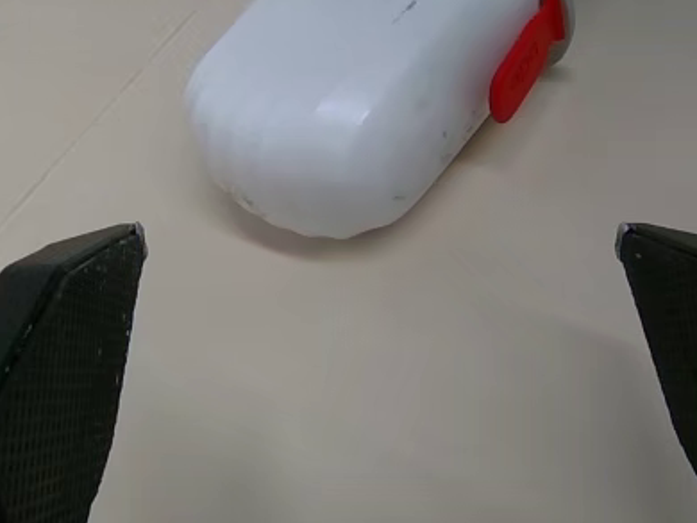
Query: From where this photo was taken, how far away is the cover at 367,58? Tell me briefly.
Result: The cover at 367,58 is at a depth of 14.3 centimetres.
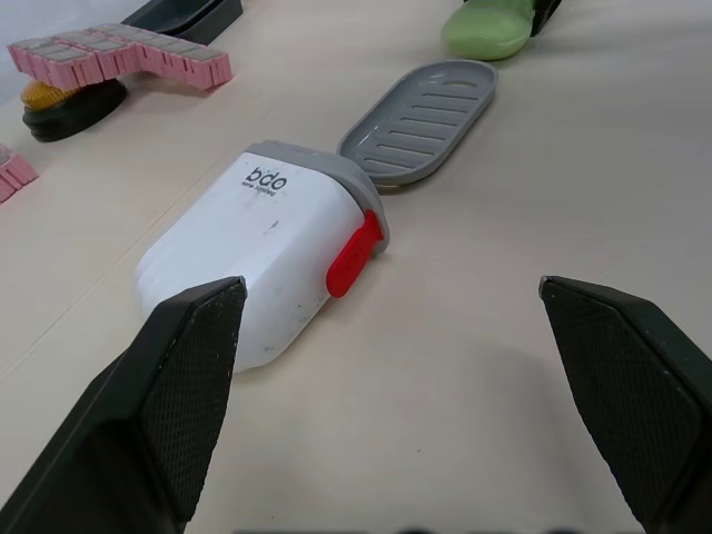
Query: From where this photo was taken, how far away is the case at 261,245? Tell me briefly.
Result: The case at 261,245 is at a depth of 14.1 centimetres.
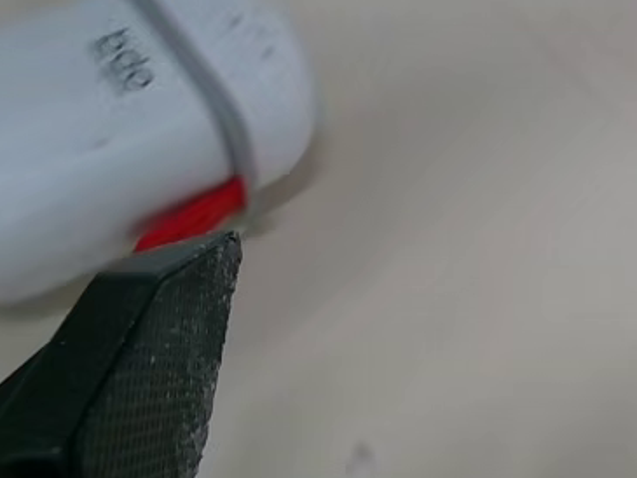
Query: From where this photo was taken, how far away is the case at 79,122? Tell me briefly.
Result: The case at 79,122 is at a depth of 16.6 centimetres.
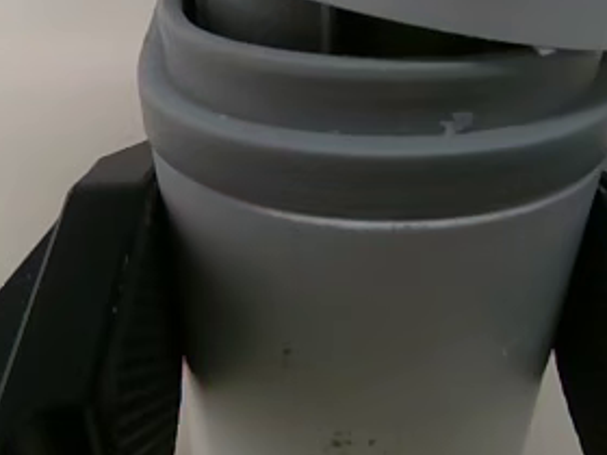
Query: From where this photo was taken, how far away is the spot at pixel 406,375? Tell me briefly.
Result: The spot at pixel 406,375 is at a depth of 7.7 centimetres.
